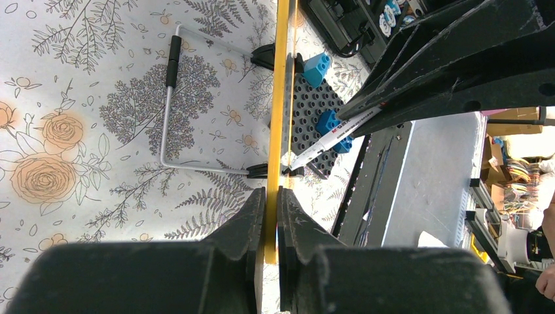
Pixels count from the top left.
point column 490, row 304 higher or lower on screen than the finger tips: lower
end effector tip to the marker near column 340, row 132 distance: 7.7 centimetres
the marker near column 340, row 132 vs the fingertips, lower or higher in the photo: higher
